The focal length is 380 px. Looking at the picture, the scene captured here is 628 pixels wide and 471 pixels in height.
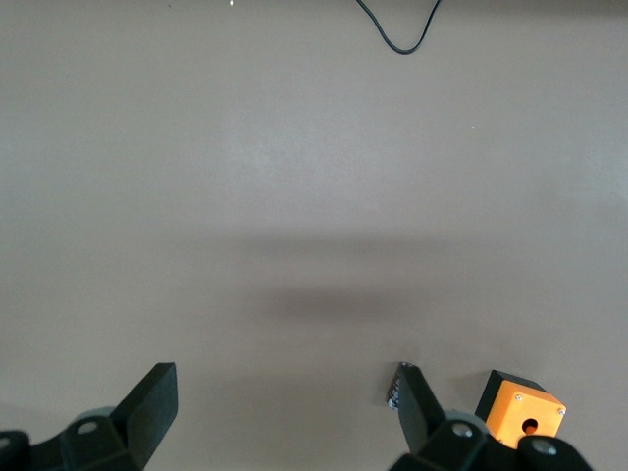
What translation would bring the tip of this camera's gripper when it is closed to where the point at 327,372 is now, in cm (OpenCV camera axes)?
(2.6, 13.1, 37.0)

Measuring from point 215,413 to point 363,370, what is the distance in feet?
0.73

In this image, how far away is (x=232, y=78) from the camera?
48.4 centimetres

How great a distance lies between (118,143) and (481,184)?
481mm

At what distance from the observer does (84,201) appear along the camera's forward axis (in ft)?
1.66

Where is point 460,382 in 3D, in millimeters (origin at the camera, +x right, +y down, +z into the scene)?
(205, 206, 536)

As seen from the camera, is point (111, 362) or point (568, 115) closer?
point (568, 115)

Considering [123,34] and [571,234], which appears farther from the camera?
[571,234]

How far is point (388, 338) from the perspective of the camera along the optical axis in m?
0.53

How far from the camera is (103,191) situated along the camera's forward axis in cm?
50.3

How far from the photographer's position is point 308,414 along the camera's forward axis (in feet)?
1.78

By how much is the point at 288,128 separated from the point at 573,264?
1.399 feet

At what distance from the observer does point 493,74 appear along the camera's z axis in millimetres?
483

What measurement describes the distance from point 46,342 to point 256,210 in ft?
1.16

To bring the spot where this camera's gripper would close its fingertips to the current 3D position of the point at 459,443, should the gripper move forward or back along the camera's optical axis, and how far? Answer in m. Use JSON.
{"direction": "back", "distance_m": 0.065}

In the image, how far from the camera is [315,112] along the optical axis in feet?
1.61

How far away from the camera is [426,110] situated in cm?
48.9

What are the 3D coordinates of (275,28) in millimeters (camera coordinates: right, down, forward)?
(-52, -263, 477)

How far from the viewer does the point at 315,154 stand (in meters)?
0.50

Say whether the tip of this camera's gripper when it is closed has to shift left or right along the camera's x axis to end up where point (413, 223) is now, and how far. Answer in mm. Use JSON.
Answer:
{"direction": "right", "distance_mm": 140}

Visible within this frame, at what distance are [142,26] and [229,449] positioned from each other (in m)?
0.59

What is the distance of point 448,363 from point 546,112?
0.36 metres

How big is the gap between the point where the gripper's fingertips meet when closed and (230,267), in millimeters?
368

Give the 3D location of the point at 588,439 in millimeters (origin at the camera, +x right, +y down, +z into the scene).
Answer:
(394, 293, 546)
